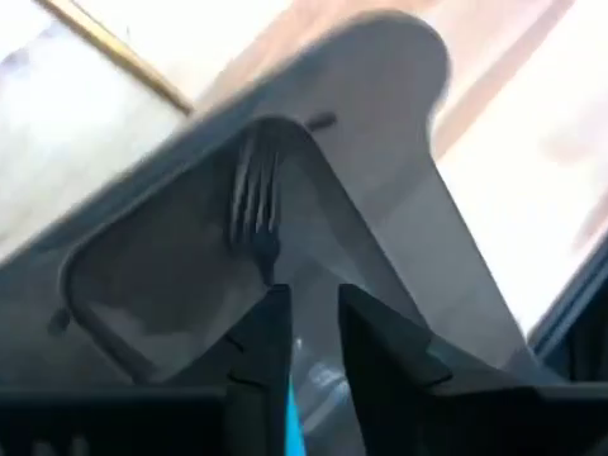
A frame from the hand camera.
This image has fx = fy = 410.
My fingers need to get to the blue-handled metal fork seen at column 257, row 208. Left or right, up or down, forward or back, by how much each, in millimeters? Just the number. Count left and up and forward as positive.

[+19, +4, +75]

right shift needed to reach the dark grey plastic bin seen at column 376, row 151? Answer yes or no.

Yes.

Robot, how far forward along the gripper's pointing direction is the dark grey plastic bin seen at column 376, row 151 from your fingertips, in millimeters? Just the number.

100

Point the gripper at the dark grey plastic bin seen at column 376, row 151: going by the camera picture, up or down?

up

